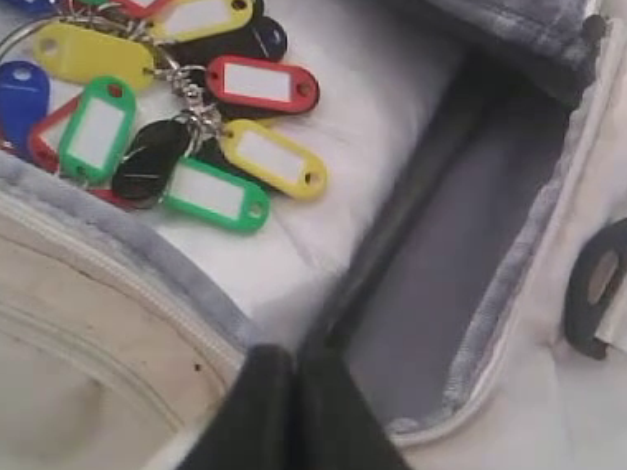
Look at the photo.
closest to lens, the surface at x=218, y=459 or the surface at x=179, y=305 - the surface at x=218, y=459
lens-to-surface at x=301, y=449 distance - 9.5 cm
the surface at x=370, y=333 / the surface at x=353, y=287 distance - 2.2 cm
